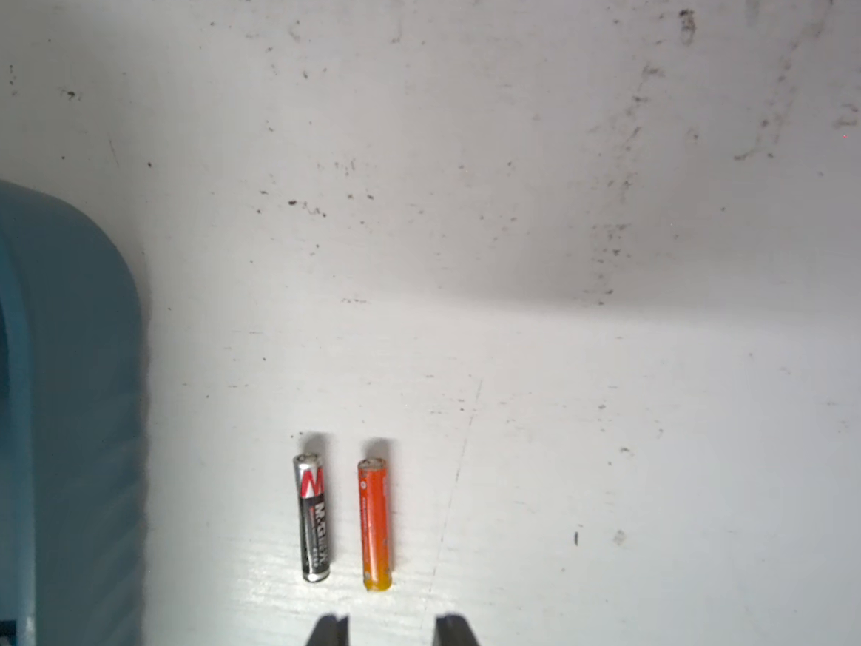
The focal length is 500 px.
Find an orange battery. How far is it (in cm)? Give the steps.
Position in the image: (370, 468)
Endpoints: (372, 458), (376, 589)
Size in pixels = sqrt((376 - 372)^2 + (589 - 458)^2) = 131 px
True size ≈ 4.4 cm
Distance from the camera = focal length * true size / size in pixels = 500 * 4.4 / 131 = 16.8 cm
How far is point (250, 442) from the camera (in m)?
0.18
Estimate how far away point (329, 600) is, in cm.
18.6
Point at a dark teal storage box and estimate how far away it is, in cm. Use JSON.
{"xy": [39, 277], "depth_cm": 12.5}
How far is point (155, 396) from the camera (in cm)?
18.2
